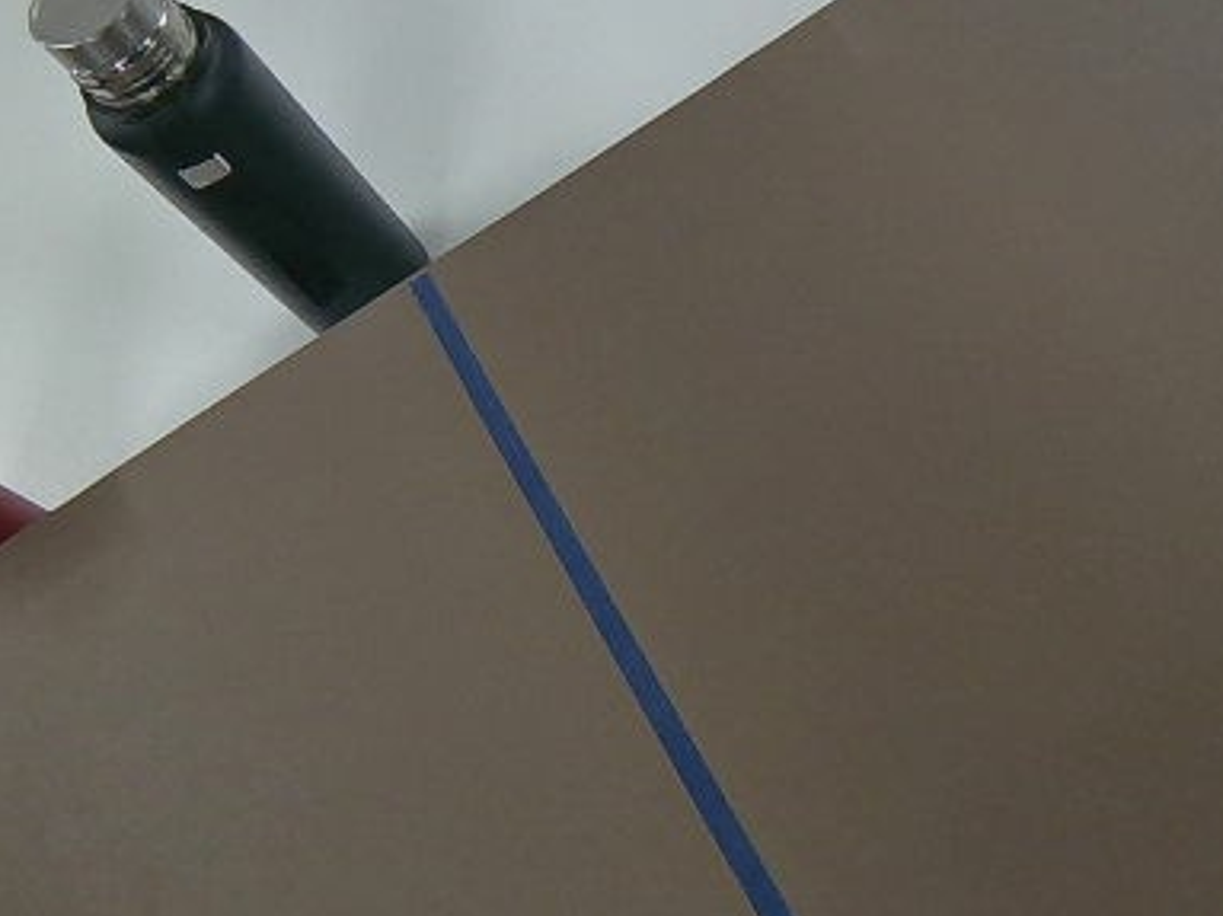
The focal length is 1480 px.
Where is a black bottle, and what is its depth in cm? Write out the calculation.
Pixel: (177, 87)
Opposite edges: (164, 194), (277, 81)
Size in pixels = sqrt((277 - 164)^2 + (194 - 81)^2) = 160 px
True size: about 6.7 cm
Depth = focal length * true size / size in pixels = 1480 * 6.7 / 160 = 62.0 cm
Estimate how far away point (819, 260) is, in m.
0.59
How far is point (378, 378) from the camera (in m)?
0.62
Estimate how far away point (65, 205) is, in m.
0.85
